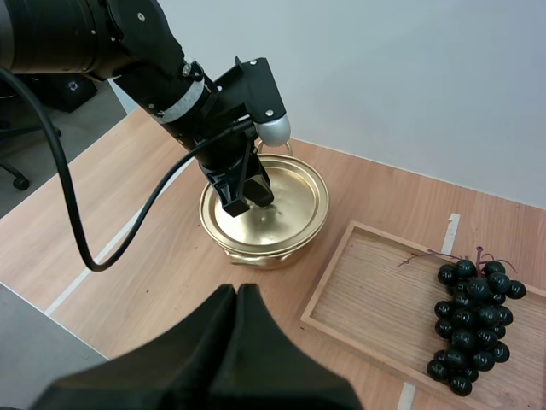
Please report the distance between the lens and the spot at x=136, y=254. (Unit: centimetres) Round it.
about 49 centimetres
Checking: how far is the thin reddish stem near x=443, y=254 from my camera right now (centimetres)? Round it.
about 42 centimetres
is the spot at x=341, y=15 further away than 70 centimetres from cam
nope
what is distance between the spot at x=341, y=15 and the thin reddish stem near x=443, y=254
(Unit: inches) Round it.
about 13 inches
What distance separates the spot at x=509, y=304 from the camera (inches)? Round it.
about 15 inches
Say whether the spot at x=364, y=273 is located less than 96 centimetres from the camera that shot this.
yep
